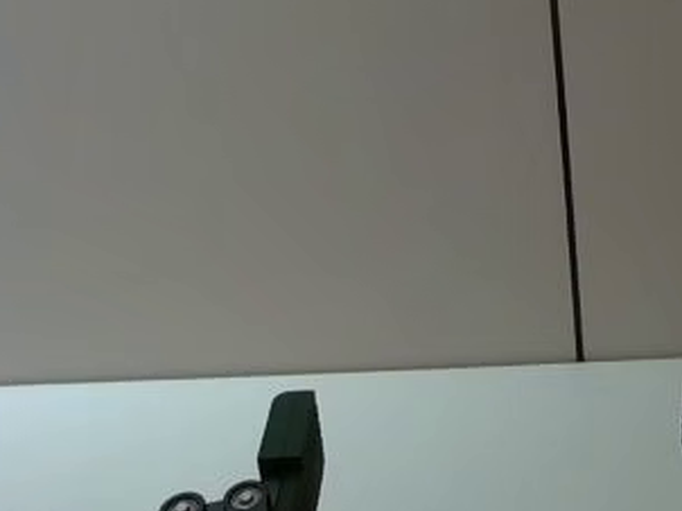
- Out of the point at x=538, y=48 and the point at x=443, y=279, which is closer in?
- The point at x=538, y=48 is nearer.
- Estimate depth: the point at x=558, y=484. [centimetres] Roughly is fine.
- Roughly 47 cm from the viewpoint.
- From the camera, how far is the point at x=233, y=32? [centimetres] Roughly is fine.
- Depth: 49 cm.
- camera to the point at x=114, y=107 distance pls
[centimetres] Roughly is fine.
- Looks like 53 cm.
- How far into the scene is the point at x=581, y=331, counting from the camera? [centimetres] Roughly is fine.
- Roughly 54 cm.
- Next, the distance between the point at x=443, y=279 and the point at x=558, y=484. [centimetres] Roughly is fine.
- It's about 14 cm.
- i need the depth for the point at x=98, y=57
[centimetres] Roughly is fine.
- Looks like 51 cm.
